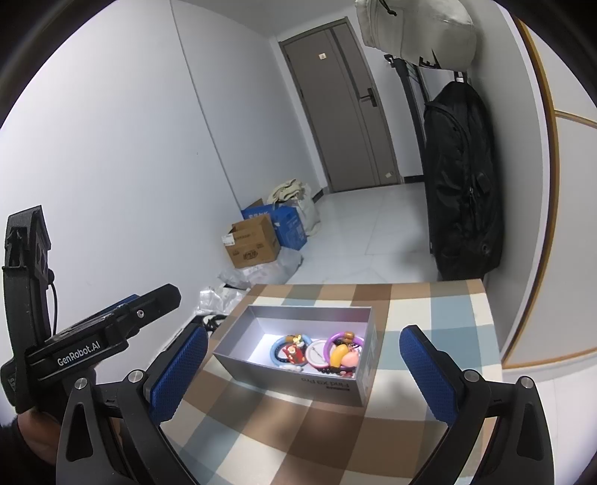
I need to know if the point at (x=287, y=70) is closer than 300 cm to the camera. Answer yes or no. yes
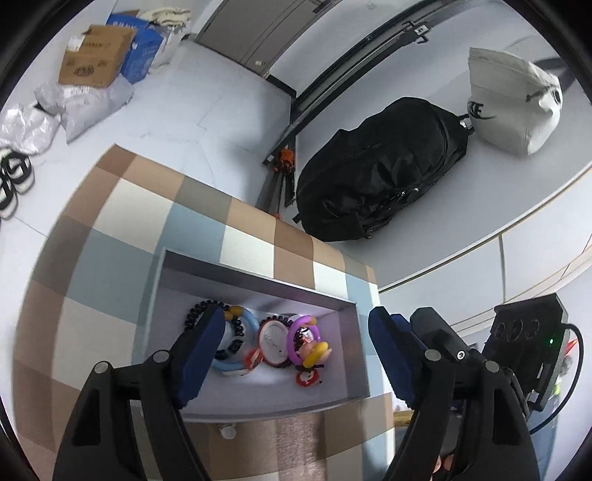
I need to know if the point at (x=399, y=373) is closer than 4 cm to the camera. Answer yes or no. no
